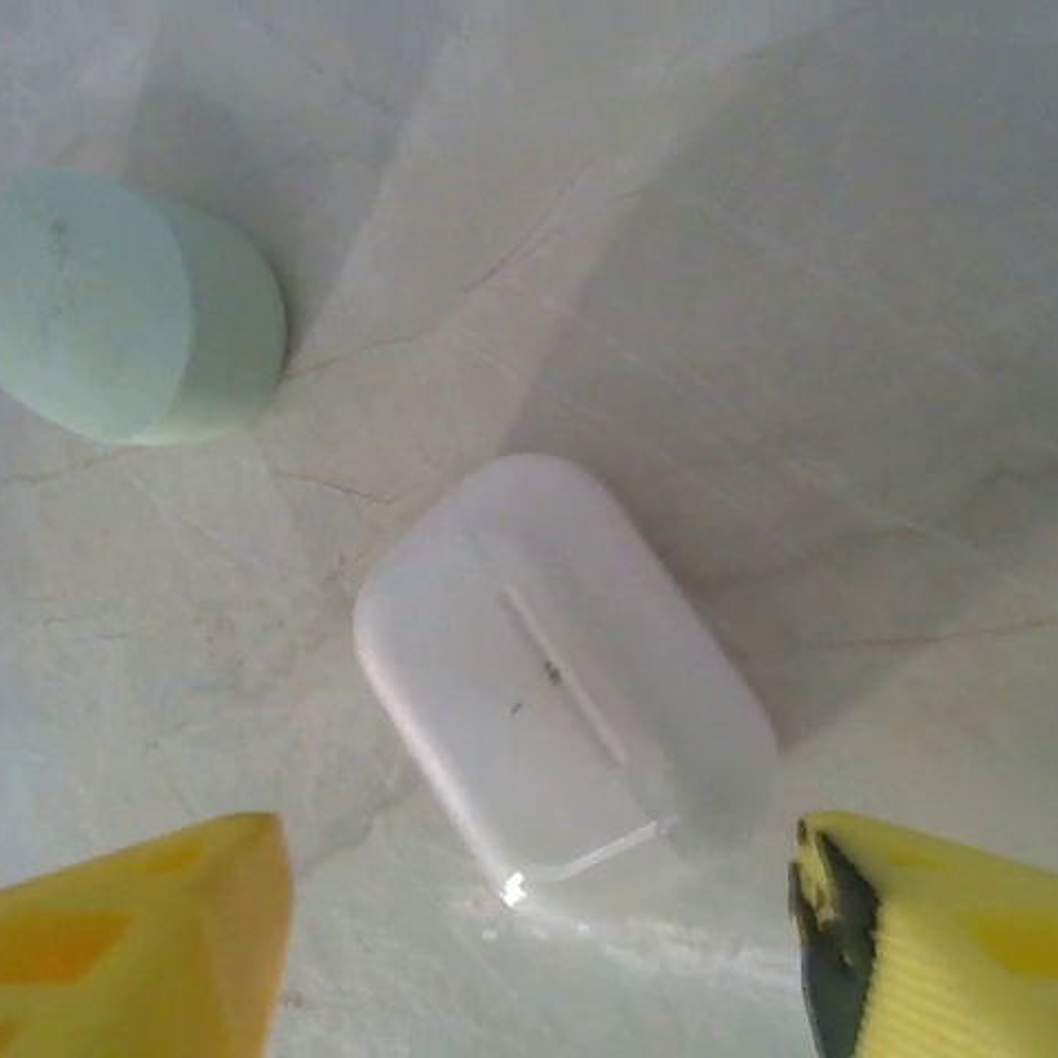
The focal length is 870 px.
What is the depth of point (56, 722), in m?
0.195
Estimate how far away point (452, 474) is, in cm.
13.7
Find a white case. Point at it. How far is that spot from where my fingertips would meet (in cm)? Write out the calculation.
Where the fingertips would meet: at (539, 857), depth ≈ 9.3 cm
White case: at (587, 735), depth ≈ 10.5 cm
Ahead = object depth − fingertip depth = 10.5 − 9.3 = 1.2 cm
Right of the fingertips ≈ 0.6 cm
Down from the fingertips ≈ -1.0 cm
Distance = √(ahead² + right² + down²) = √(1.2² + 0.6² + (-1.0)²) = 1.7 cm
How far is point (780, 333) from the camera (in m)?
0.111
